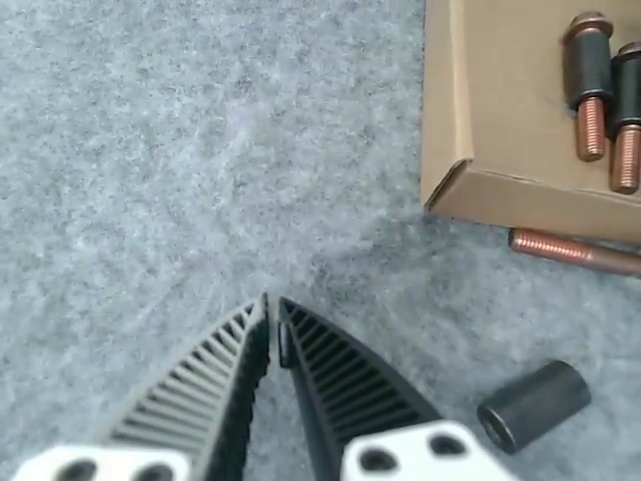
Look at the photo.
(1) Say how far the loose sleeve seen at (532, 405) is from the loose bolt seen at (567, 251). Use centimetres. Answer in a sentence.
Solution: The distance separating the loose sleeve and the loose bolt is roughly 6.2cm.
(2) How long would the loose sleeve be if I held it up to a ruler, in centimetres? Answer in a sentence.
Solution: The longest visible dimension of the loose sleeve is 3.6cm.
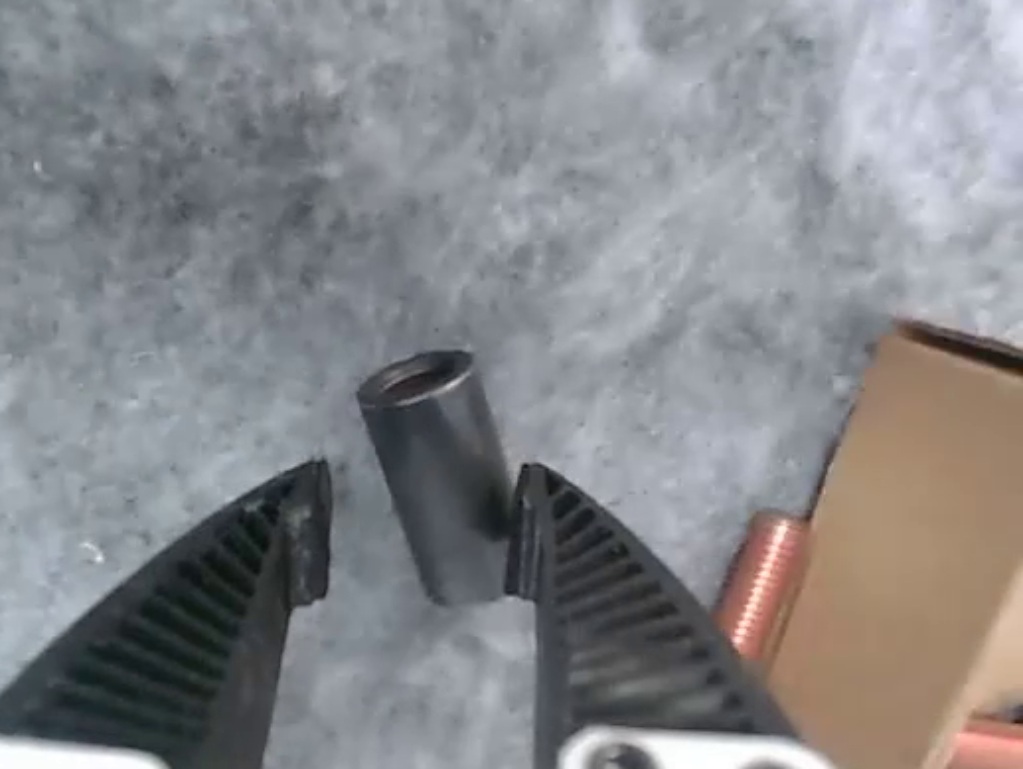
(3) How long would the black sleeve be if I held it up to a ruler, in centimetres? Answer in a sentence.
Solution: The longest visible dimension of the black sleeve is 3.6cm.
